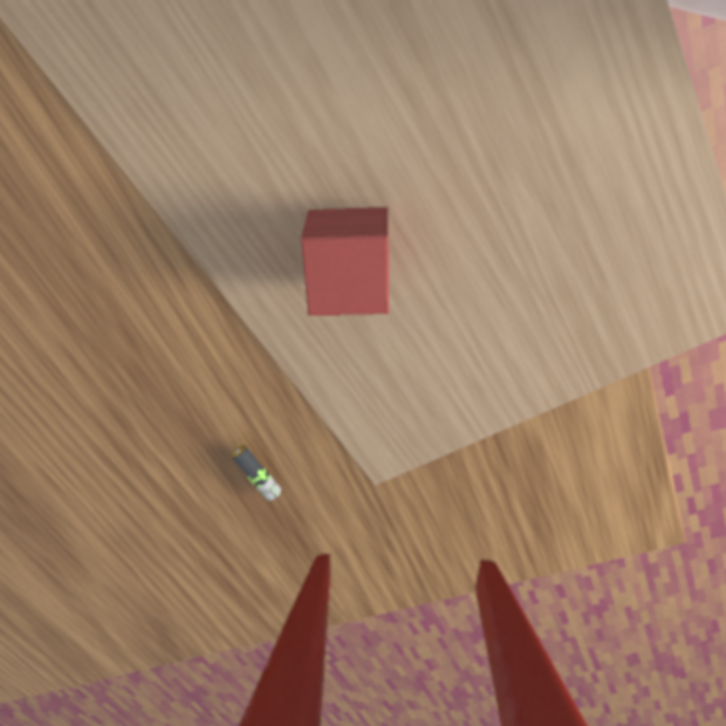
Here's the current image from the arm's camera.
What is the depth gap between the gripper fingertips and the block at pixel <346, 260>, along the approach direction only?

26.0 cm

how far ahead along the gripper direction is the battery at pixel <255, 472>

30.6 cm

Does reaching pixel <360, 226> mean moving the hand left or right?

left

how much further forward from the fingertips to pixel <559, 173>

30.4 cm

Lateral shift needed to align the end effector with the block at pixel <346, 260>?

left: 1.7 cm

